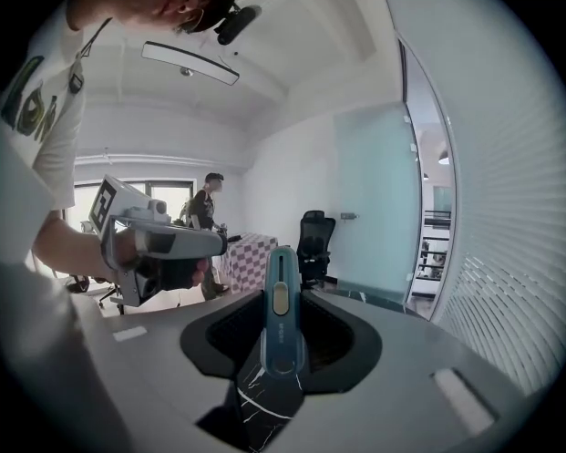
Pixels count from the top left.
Is the spot at [283, 184] in front of the spot at [406, 277], as seen from the camera? Write 1 for yes and 0 for no.
Answer:
0
How far does the camera sit from the spot at [195, 182] (feet)? Answer in a sentence.
Answer:
That's 8.3 ft.
At what distance from the camera does the spot at [208, 139] appear (feet)? Tell me briefly.
Answer:
7.7 ft from the camera.
depth from camera for the spot at [285, 206]
I need it in feet. Tell me briefly.
Answer:
Close to 7.6 ft.
Need depth of the spot at [206, 122] from the camera. I need it in feet. Tell me briefly.
Answer:
Roughly 7.4 ft from the viewpoint.
